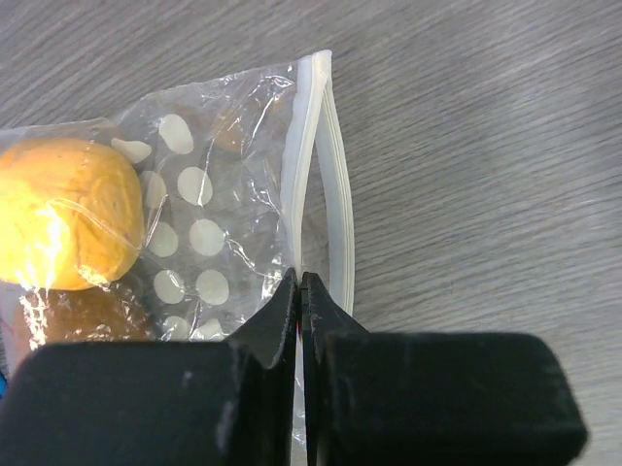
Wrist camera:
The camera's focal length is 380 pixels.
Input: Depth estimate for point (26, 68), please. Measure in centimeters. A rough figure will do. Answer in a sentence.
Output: The depth is 19cm.
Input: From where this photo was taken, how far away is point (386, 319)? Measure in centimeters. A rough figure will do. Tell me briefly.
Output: About 17cm from the camera.
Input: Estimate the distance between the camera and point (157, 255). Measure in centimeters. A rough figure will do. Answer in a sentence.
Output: Point (157, 255) sits about 18cm away.
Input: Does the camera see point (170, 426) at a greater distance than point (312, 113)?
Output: nope
